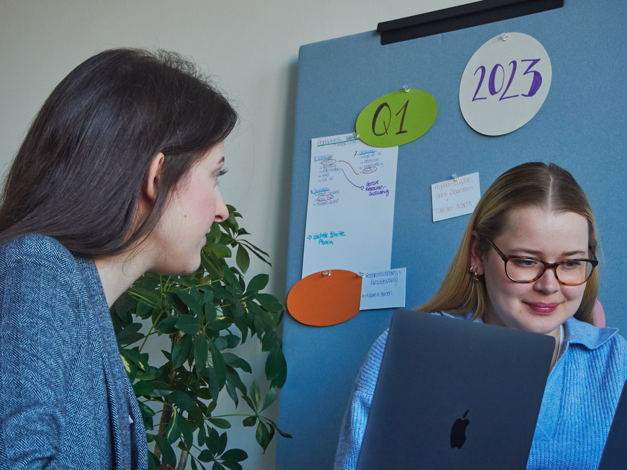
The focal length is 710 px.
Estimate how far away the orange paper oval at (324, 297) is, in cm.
200.4
